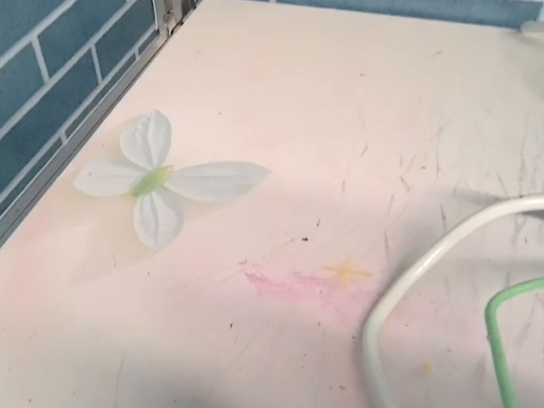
what depth is pixel [95, 225] at
A rough figure will do.
About 288 millimeters.

I want to know how far pixel [14, 206] is from the camera. A rough figure will do.
The depth is 359 millimeters.

Depth-wise, which is further back, pixel [37, 292] or pixel [507, 119]?
Pixel [507, 119] is further.

Which has the lower depth value, pixel [55, 61] or pixel [137, 296]?
It's pixel [137, 296].

Work out how far pixel [55, 61] is from pixel [137, 296]. A rough figure will do.
Around 212 millimeters.

Tell me how far it is between pixel [37, 292] and pixel [14, 206]. A rough figure will do.
About 130 millimeters apart.

Pixel [507, 119] is how far from pixel [46, 286]? A rough figure will do.
Best guess: 293 millimeters.

